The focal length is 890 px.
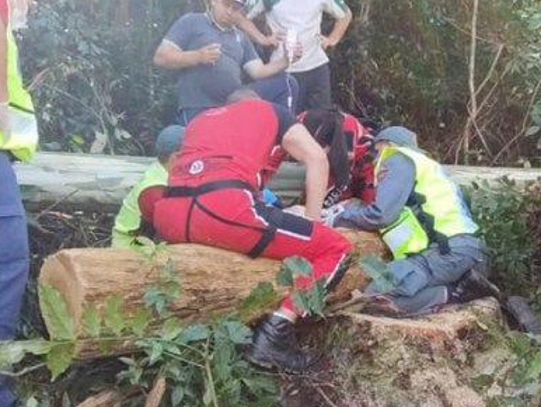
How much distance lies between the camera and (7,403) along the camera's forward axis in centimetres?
347

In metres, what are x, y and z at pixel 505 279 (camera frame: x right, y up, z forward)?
(1.28, -0.42, 4.81)

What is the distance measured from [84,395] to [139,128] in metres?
4.21

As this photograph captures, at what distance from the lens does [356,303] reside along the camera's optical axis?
155 inches

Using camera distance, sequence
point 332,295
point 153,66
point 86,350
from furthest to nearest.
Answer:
point 153,66
point 332,295
point 86,350

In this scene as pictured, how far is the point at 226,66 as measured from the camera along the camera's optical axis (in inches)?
228

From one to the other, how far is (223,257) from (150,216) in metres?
0.65

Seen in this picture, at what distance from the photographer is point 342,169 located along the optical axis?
4.72 meters

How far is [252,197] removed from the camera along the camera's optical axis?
382 cm

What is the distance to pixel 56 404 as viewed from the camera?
365 cm

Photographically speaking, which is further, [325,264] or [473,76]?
[473,76]

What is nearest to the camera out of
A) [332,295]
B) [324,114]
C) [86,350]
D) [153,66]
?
[86,350]

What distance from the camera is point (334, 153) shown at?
4.71 metres

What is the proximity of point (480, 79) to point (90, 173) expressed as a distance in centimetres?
474

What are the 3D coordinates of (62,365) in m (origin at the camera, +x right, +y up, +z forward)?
(-0.45, -0.35, 1.95)

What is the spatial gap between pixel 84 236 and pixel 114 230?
0.40 meters

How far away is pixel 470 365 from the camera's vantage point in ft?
12.5

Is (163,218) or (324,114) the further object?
(324,114)

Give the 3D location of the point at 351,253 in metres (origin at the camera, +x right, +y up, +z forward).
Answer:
(0.36, -0.22, 4.01)

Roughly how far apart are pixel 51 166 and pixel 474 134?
14.8 feet

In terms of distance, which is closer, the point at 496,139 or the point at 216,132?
the point at 216,132

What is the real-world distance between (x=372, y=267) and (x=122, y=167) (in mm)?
2118

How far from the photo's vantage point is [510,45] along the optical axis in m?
8.00
